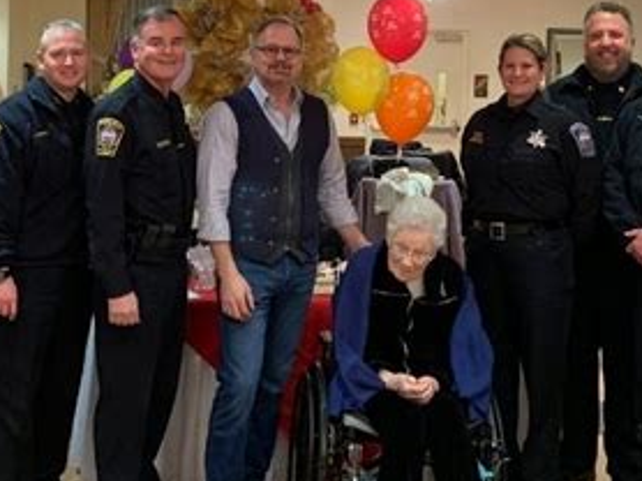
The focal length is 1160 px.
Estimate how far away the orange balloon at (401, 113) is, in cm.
442.6
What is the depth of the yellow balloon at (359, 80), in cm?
421.9
